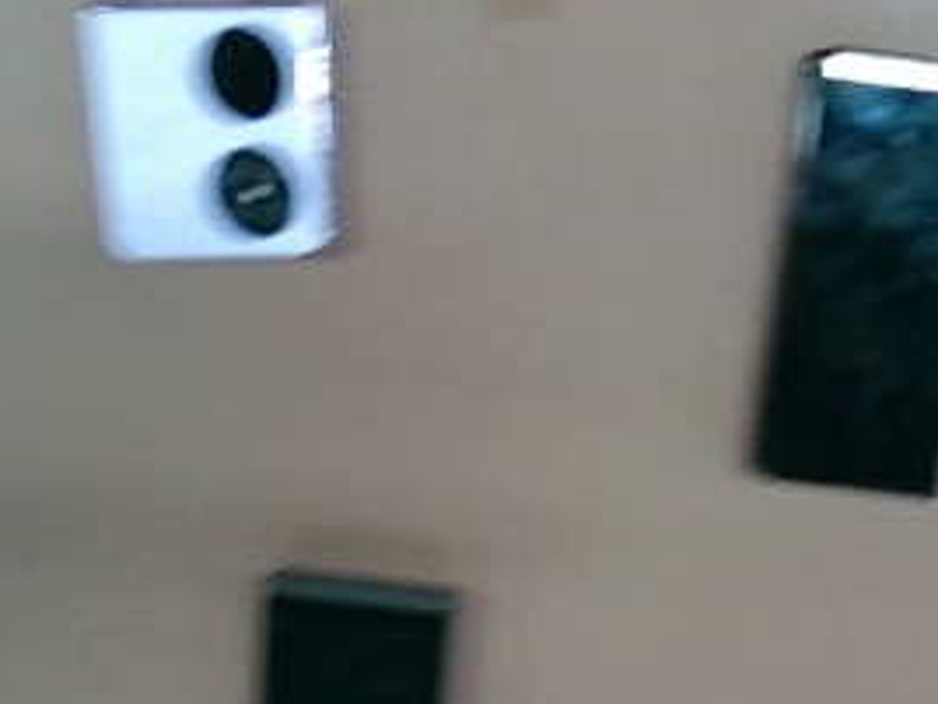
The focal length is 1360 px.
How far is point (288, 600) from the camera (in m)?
0.509
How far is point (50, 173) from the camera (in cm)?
47.8
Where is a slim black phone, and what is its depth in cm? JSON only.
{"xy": [894, 134], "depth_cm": 48.0}
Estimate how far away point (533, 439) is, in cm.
50.9
